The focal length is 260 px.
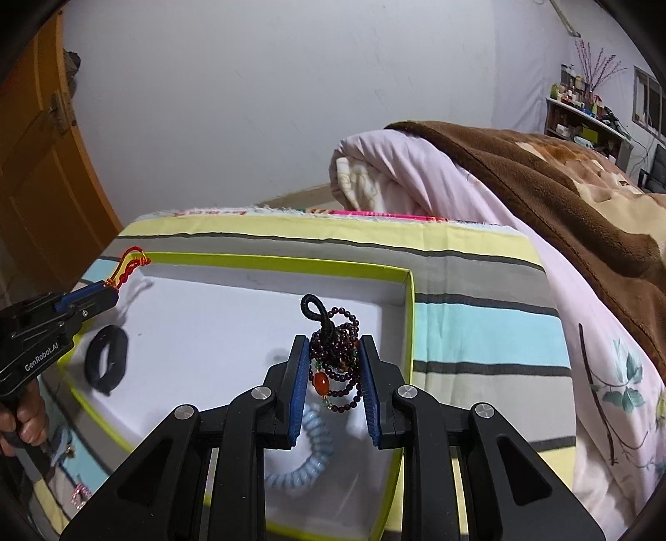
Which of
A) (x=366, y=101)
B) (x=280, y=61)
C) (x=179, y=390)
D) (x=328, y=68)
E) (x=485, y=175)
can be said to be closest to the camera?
(x=179, y=390)

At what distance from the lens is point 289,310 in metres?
0.181

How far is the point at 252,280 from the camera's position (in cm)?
19.3

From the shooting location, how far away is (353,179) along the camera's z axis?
0.485m

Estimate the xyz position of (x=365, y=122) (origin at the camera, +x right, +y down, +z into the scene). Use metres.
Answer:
(0.159, -0.742, 1.038)

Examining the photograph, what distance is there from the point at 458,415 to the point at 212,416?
0.257ft

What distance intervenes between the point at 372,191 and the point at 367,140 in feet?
0.381

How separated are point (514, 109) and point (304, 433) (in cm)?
197.6

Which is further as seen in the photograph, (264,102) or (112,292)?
(264,102)

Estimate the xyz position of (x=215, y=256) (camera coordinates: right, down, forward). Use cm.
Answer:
(-9.2, -1.9, 18.8)

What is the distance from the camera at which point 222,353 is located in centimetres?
16.1

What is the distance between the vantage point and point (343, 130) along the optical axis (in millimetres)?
1046

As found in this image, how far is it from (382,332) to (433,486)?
0.402 feet

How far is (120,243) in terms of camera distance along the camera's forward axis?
30.3cm

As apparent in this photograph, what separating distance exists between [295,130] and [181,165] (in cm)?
54.5

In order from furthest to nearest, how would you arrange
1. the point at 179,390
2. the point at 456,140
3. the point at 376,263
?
1. the point at 456,140
2. the point at 376,263
3. the point at 179,390

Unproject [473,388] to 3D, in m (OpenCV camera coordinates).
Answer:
(0.082, 0.063, 0.123)

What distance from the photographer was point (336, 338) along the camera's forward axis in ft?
0.392

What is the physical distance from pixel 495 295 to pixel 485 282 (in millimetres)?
14

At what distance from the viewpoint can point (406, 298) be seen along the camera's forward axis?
5.84 inches

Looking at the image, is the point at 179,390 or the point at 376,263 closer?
the point at 179,390

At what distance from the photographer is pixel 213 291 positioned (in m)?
0.203

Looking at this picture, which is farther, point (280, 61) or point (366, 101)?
point (366, 101)
